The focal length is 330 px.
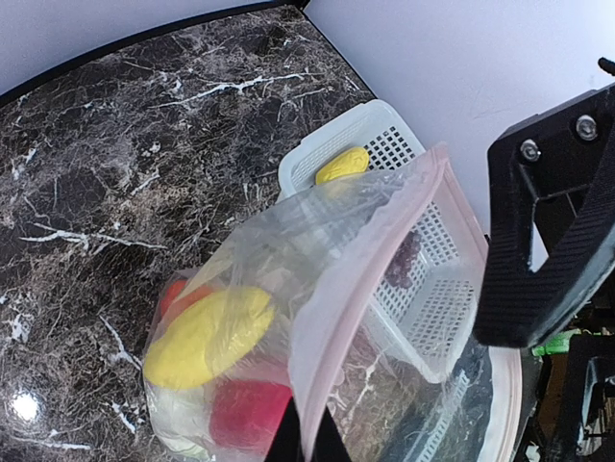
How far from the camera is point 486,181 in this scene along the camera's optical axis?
650 mm

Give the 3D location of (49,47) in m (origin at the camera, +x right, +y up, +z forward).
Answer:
(-0.324, 0.240, 0.295)

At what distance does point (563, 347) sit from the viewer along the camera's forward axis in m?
0.653

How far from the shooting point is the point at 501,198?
0.270 ft

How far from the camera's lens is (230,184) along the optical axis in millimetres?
413

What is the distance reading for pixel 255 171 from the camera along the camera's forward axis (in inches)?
17.22

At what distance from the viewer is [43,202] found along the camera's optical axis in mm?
285

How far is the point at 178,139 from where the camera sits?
0.391 m

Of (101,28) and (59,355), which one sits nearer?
(59,355)

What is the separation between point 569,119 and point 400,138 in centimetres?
43.6

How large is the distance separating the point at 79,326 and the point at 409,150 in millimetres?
505

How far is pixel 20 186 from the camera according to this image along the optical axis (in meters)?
0.273

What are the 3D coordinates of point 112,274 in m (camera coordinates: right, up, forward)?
(-0.198, -0.045, 0.311)

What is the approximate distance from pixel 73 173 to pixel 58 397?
24.4 cm

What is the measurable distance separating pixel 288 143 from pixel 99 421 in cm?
43.8

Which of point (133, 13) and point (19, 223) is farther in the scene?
point (133, 13)

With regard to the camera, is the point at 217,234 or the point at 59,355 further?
the point at 217,234

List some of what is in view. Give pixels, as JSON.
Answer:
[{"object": "zipper", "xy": [332, 327]}]
